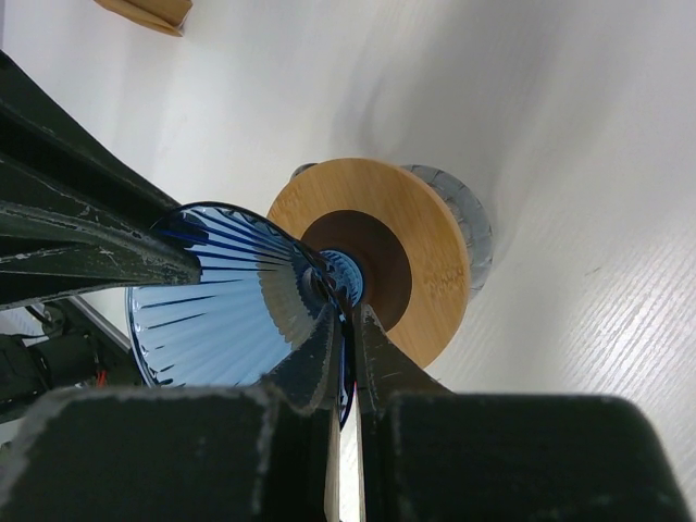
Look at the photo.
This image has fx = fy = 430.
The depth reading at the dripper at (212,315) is 18.3 centimeters.
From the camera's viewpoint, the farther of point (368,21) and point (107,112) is point (107,112).
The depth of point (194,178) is 40.5 centimeters.
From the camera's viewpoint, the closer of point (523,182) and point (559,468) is point (559,468).
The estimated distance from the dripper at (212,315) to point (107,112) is 38.2 centimeters.
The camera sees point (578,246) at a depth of 26.1 centimeters.
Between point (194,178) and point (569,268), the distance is 33.1 centimeters.
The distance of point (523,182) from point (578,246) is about 5.2 centimeters.
